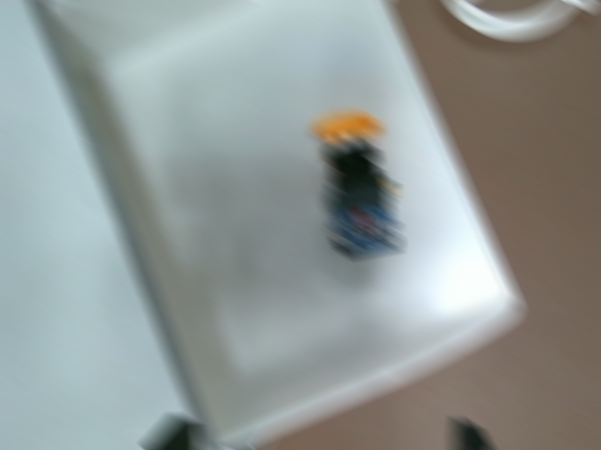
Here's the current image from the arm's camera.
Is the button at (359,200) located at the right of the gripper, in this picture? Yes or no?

yes

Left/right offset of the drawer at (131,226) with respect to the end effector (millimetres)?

left: 108mm

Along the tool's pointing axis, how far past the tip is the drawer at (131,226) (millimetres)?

76mm

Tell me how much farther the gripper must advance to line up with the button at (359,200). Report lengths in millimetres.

99mm

